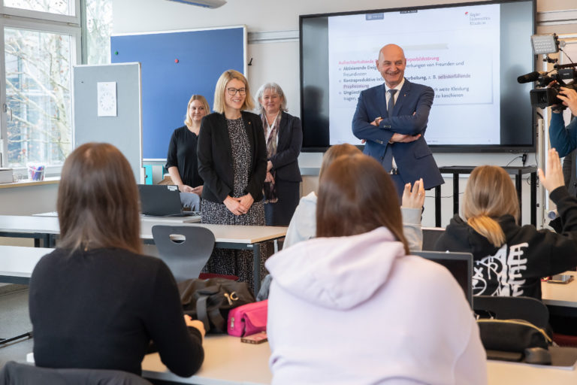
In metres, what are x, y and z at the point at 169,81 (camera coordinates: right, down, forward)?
(-1.26, -1.17, 7.18)

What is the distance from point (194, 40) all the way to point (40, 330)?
18.7 feet

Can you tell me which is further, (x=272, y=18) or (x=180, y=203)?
(x=272, y=18)

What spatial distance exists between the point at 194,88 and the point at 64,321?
5.64 metres

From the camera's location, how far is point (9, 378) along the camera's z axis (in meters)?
1.58

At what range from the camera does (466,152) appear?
603 cm

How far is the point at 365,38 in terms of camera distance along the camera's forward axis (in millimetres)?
6262

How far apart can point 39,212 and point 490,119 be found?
14.4ft

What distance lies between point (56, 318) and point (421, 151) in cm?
303

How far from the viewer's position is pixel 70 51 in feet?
24.2

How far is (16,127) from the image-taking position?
22.2 ft

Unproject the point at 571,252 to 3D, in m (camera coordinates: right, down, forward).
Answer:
(0.99, 0.21, 2.36)

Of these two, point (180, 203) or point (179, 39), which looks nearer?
point (180, 203)

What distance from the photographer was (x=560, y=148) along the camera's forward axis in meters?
3.89

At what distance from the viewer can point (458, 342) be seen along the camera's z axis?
1270 millimetres

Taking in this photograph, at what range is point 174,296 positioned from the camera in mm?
1650

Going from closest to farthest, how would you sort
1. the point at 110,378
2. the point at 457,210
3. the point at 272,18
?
the point at 110,378, the point at 457,210, the point at 272,18

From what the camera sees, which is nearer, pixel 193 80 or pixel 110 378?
pixel 110 378

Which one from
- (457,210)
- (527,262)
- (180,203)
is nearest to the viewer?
(527,262)

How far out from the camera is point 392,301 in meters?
1.24

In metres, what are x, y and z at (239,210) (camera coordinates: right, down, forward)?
(-0.31, 0.11, 4.32)

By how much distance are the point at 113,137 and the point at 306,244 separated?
18.7 feet

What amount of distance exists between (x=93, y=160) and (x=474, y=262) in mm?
1419
